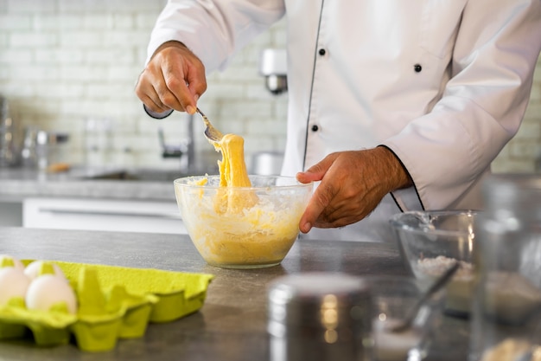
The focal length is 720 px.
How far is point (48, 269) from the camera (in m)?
0.901
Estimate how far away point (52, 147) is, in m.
3.293
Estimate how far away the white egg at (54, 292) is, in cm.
82.1
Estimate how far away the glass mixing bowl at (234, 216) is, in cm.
120.6
